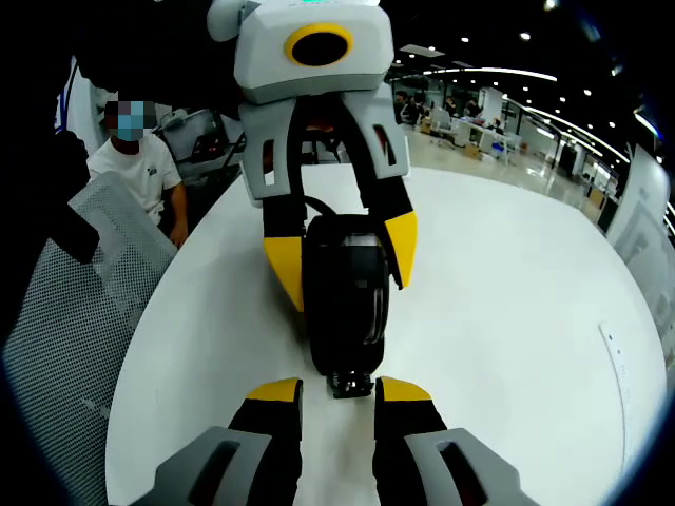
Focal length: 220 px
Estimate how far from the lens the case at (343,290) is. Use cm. 10.4 cm
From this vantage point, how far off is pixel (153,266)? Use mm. 215 mm
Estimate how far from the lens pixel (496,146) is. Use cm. 294.6 cm
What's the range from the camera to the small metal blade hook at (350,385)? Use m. 0.123 m
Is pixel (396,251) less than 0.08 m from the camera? nope
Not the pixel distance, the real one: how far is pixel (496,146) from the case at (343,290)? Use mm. 4660 mm
